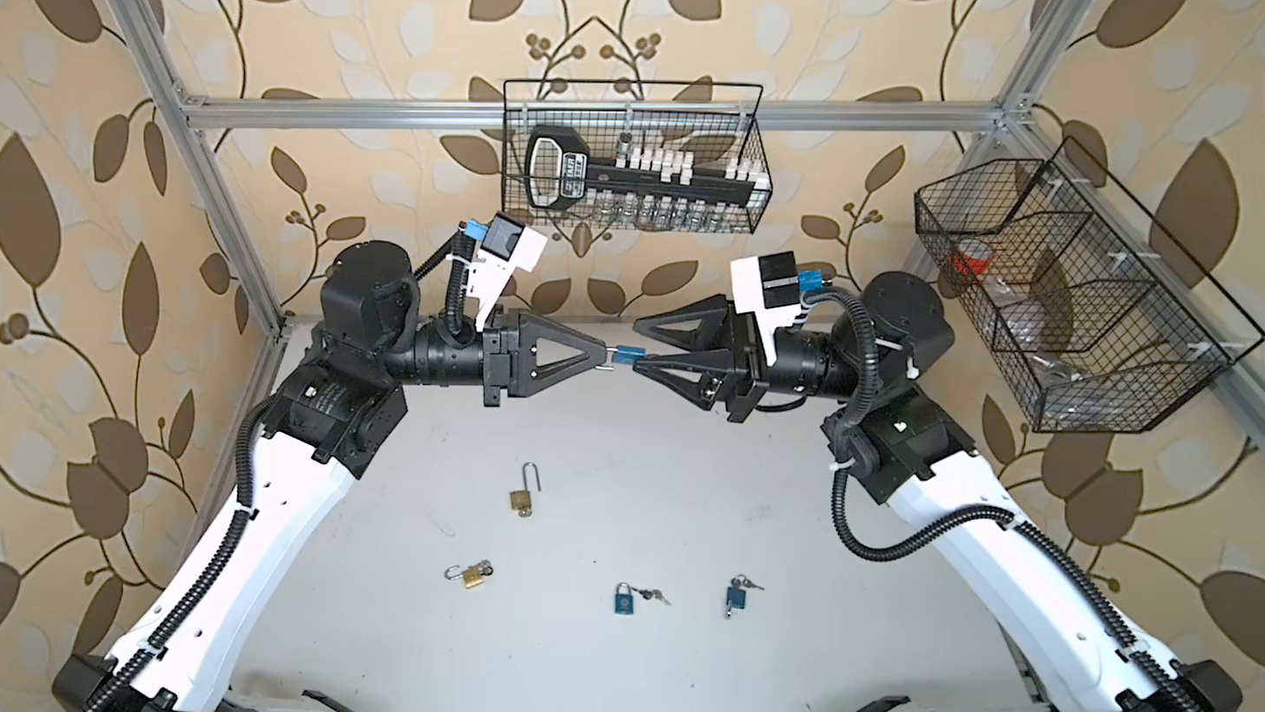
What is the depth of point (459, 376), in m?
0.523
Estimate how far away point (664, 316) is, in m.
0.551
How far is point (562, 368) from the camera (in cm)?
54.5
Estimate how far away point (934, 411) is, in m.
0.511
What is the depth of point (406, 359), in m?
0.515
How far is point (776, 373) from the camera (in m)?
0.532
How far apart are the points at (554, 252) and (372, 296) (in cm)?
73.1
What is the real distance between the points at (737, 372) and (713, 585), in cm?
48.9
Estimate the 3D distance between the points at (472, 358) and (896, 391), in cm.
34.7
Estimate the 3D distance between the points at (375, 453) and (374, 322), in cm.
10.8
